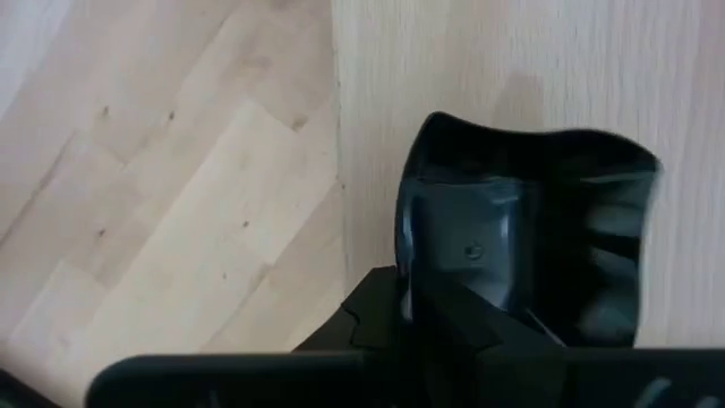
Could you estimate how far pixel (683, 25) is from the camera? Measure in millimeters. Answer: 153
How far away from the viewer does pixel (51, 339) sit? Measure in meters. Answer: 0.317
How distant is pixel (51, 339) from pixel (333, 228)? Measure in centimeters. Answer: 26.6
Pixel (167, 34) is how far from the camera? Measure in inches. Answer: 11.4
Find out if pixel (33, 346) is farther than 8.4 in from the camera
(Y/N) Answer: Y.
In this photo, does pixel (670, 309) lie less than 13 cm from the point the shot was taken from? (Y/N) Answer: N.
